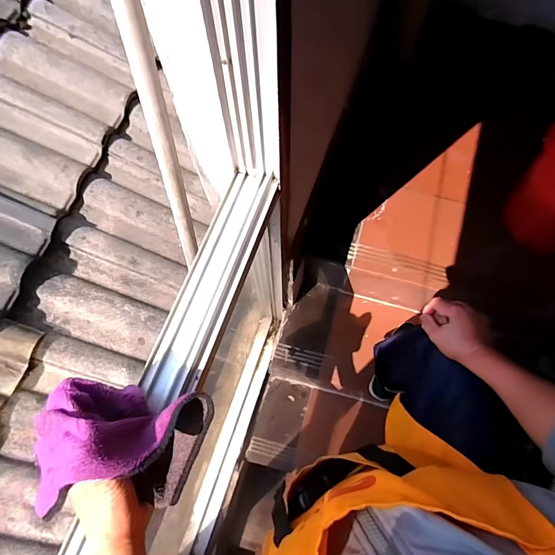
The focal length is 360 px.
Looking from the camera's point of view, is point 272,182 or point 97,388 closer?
point 97,388

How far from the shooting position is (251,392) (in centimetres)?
115.6

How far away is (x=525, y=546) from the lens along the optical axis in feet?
0.64

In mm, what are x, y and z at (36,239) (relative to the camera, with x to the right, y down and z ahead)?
(-597, -86, 955)

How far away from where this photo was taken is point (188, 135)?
594 millimetres

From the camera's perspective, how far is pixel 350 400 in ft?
3.74

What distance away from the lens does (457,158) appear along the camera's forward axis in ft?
3.58

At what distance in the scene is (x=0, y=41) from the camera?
1.10 m

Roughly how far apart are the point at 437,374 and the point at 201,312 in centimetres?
42.9

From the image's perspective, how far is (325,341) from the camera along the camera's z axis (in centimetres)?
108.3

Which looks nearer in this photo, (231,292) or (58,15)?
(231,292)

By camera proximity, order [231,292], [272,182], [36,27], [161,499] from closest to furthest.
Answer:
1. [161,499]
2. [231,292]
3. [272,182]
4. [36,27]

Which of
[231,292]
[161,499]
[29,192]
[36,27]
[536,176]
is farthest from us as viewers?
[36,27]

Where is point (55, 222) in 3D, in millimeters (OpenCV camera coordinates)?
(-560, -128, 976)

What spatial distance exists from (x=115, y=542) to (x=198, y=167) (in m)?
0.55

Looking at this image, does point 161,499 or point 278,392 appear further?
point 278,392

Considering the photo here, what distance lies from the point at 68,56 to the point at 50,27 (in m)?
0.12

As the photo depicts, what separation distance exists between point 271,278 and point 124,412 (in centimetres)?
59.4

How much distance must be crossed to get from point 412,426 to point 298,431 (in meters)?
0.66

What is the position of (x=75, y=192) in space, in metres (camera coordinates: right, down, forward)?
(-0.542, -0.220, 1.042)

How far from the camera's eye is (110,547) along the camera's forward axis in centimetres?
30.5

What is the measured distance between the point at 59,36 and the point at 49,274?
713mm

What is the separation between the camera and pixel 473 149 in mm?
1103
